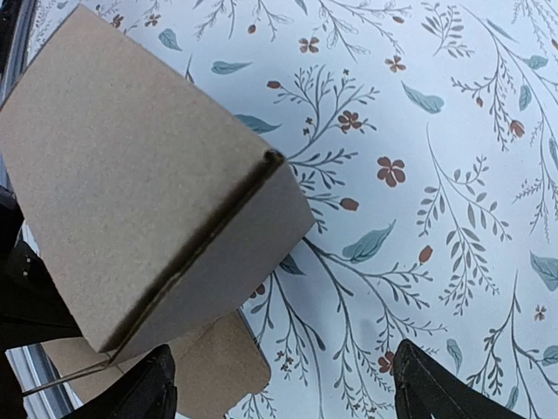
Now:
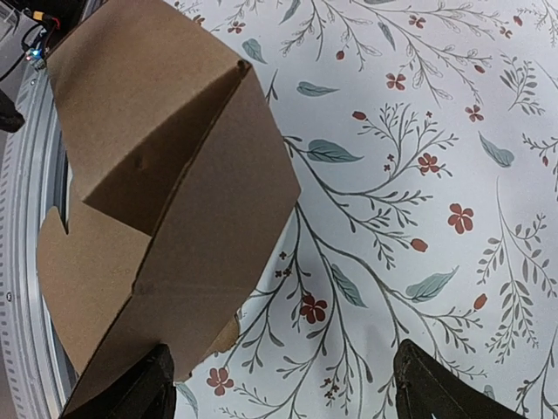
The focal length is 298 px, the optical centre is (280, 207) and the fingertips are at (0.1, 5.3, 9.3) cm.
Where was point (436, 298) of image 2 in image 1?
[376, 256]
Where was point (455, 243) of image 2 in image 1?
[388, 198]
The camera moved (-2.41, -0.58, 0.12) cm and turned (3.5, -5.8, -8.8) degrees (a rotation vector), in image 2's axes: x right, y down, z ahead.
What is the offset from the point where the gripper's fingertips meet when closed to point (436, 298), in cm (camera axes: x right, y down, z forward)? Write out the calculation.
Same point in image 1: (376, 256)
Lens distortion: too large to triangulate
Depth by eye ≈ 13.9 cm
Right of the camera ≈ 8.3 cm
Down from the camera ≈ 4.8 cm
Offset = (right, down, depth) − fingertips = (8.3, 4.8, 13.9) − (0.1, 5.3, 9.3) = (8.2, -0.5, 4.6) cm
Between the fingers? no
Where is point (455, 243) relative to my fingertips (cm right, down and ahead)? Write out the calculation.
Same point in image 1: (388, 198)
Lens distortion: too large to triangulate
Depth by eye ≈ 14.2 cm
Right of the camera ≈ 9.5 cm
Down from the camera ≈ 2.0 cm
Offset = (right, down, depth) − fingertips = (9.5, 2.0, 14.2) − (0.1, 5.3, 9.3) = (9.4, -3.3, 4.9) cm
Between the fingers? no
